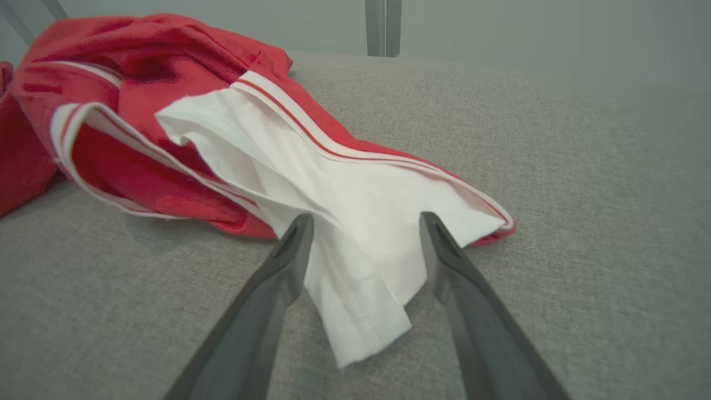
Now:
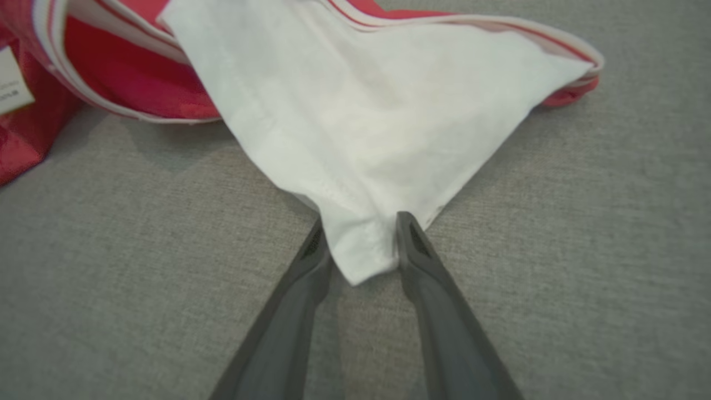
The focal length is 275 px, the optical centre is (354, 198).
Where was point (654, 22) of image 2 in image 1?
[579, 164]
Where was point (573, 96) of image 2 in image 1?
[495, 238]
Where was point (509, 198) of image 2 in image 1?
[429, 329]
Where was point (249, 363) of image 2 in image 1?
on the gripper
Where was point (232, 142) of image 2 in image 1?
[204, 239]
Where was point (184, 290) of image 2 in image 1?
[134, 386]
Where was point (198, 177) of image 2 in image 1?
[166, 270]
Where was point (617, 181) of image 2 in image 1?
[521, 323]
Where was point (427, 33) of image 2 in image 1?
[379, 170]
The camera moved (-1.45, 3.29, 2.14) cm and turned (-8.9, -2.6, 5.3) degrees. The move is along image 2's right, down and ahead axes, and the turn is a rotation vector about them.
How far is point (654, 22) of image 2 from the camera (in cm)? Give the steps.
In image 1: (579, 164)
Lens distortion: too large to triangulate
Depth ≈ 13.4 cm
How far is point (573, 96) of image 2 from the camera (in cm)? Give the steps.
In image 1: (495, 238)
Lens distortion: small
With the camera's turn undone = (495, 238) rotated by (8.9, 2.6, -5.3) degrees = (511, 182)
Shift in y = 182 - 96 = 86 px
Pixels from centre = 182 - 198 = -16 px
Depth = (focal length * move down - pixels from centre * move ahead) / shift = (275 * 3.29 - (-16) * 2.14) / 86 = (904.75 - (-34.24)) / 86 = 938.99 / 86 = 10.9 cm
